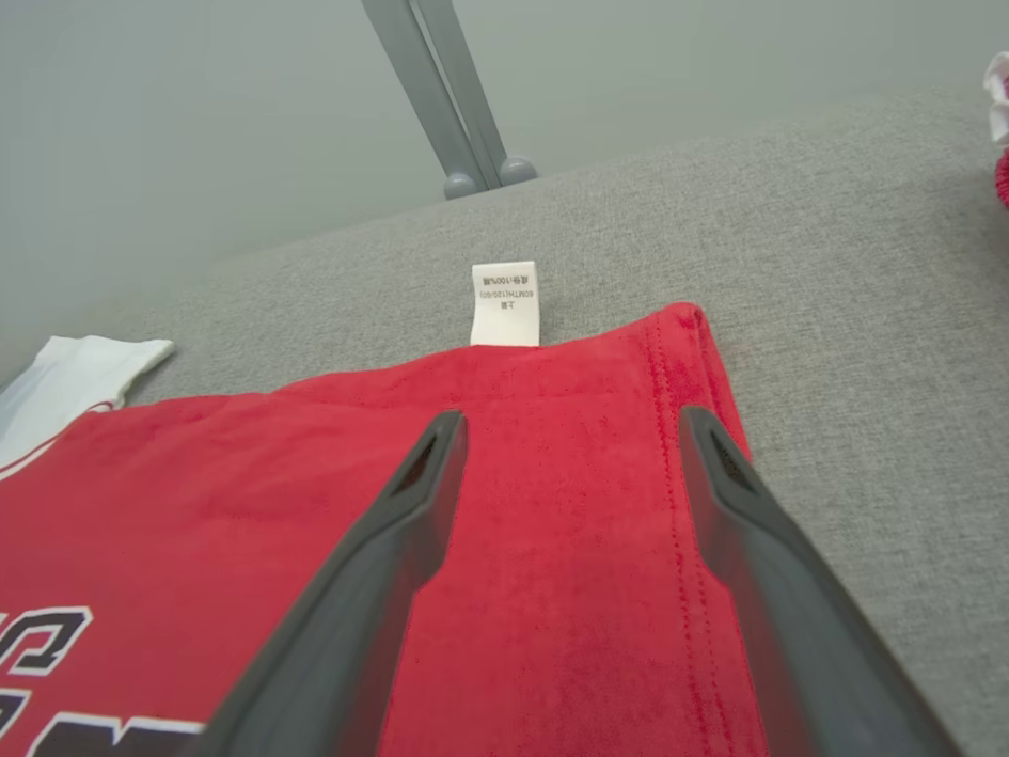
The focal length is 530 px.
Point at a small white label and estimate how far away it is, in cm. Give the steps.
Location: (504, 301)
Edges: (504, 263), (504, 345)
Span in pixels = 345 − 263 = 82 px
Actual span ≈ 3.0 cm
Depth = focal length × actual span ÷ span in pixels = 530 × 3.0 ÷ 82 = 19.4 cm
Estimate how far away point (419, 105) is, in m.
0.541
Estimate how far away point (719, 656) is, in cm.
11.9
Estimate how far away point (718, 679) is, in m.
0.116
